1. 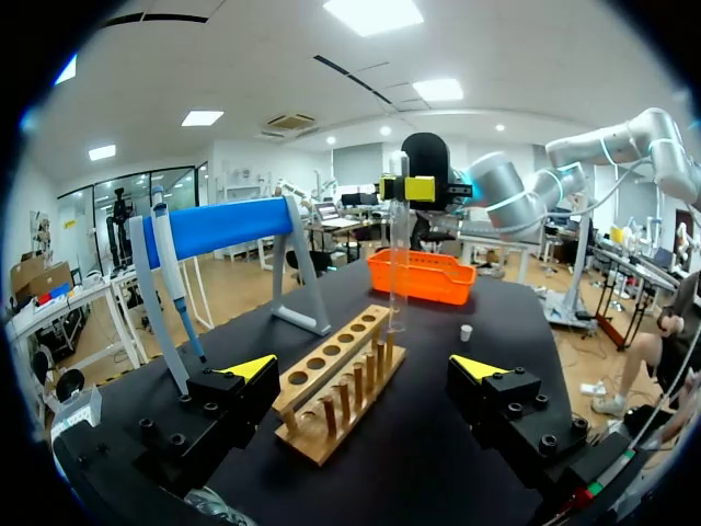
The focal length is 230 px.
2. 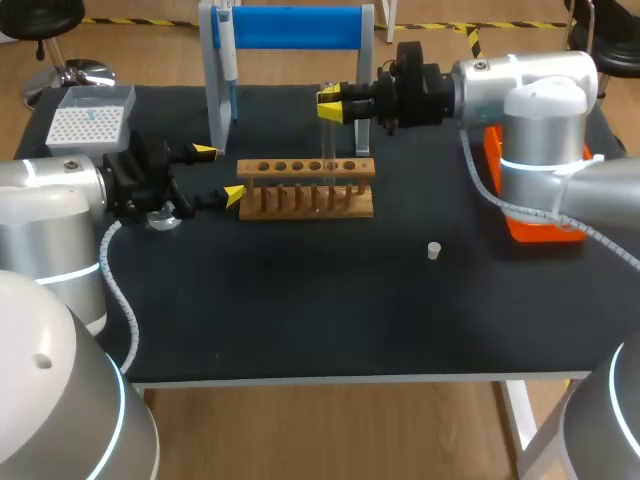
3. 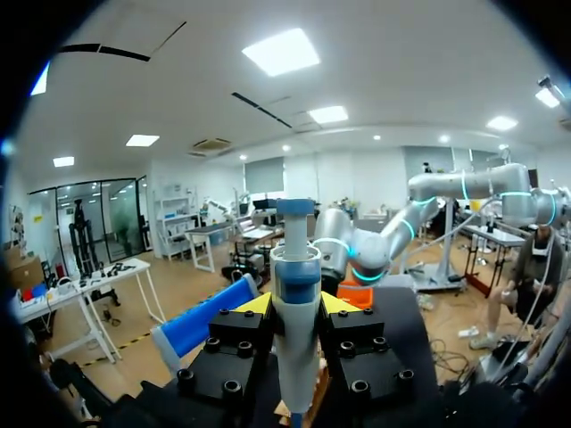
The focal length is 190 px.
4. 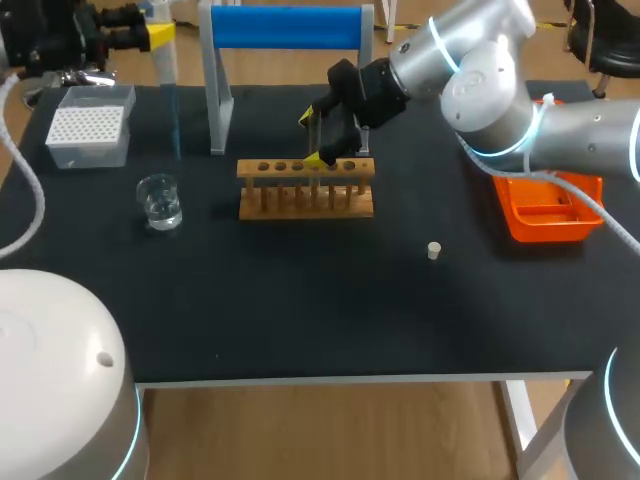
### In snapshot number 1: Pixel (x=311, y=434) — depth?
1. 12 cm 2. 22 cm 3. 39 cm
2

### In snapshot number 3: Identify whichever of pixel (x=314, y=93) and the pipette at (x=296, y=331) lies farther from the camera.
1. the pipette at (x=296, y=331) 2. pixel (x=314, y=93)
2

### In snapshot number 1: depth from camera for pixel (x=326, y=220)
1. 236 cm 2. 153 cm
1

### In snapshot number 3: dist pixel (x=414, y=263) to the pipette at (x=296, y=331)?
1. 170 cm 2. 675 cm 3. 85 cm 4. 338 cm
4

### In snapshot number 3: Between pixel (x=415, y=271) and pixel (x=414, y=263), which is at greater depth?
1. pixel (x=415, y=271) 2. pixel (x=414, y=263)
2

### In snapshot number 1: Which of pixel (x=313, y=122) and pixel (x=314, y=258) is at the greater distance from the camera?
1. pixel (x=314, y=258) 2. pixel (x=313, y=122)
2

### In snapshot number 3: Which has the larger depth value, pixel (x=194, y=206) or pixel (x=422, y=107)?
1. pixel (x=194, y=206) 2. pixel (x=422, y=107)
1

